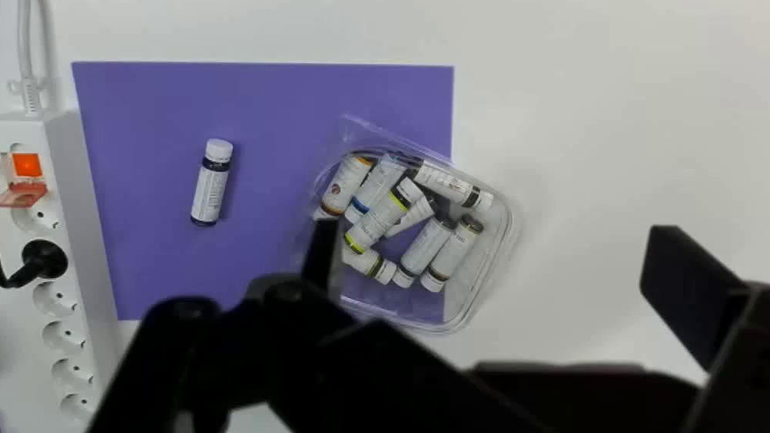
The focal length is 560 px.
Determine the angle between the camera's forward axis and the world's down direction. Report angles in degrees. 25
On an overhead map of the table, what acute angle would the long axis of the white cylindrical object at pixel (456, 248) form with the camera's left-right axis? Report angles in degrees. 60
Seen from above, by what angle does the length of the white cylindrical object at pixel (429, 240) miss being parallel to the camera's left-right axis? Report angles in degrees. 56
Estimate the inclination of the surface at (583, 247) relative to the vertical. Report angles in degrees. 90
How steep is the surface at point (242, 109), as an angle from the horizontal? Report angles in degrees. 1
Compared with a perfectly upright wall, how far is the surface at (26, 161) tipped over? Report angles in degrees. 84
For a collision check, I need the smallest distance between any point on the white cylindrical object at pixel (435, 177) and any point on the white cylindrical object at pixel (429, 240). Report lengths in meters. 0.019
